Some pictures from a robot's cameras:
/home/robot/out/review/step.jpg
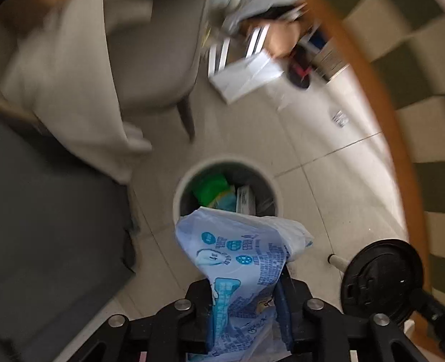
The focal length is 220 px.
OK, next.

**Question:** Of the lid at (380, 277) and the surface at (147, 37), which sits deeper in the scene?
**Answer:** surface at (147, 37)

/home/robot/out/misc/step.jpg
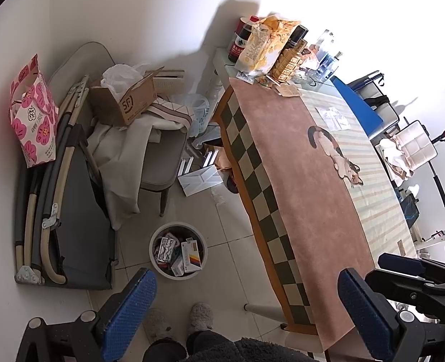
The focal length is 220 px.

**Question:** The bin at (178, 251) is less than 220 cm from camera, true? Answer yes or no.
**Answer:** yes

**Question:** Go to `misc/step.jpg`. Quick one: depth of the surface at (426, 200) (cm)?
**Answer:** 172.1

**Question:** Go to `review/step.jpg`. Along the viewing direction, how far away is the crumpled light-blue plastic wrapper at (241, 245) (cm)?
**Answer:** 9.1

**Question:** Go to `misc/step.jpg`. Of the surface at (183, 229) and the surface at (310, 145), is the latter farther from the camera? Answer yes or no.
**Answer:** no

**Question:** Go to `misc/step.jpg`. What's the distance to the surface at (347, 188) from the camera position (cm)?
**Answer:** 68.3

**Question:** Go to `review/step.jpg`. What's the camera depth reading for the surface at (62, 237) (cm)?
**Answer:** 33.3

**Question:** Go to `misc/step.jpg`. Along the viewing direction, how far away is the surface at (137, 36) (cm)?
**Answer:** 68.2

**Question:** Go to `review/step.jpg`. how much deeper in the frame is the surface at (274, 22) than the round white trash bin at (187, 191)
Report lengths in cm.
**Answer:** 13.6

